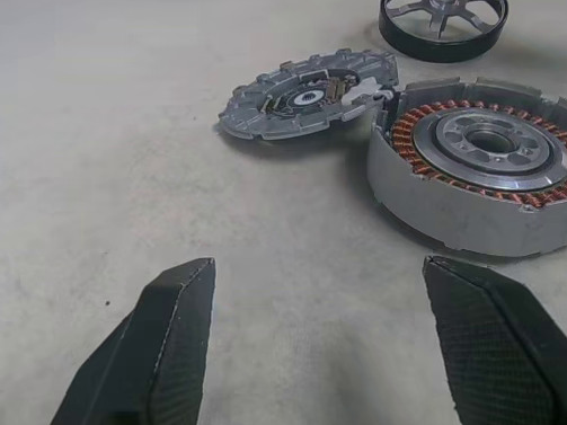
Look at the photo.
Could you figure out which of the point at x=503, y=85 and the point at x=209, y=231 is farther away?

point at x=503, y=85

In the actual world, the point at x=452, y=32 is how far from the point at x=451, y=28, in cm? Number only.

0.5

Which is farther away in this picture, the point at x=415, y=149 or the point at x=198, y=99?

point at x=198, y=99

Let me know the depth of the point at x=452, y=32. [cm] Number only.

31.3

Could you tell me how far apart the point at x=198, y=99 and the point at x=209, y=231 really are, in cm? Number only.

10.8

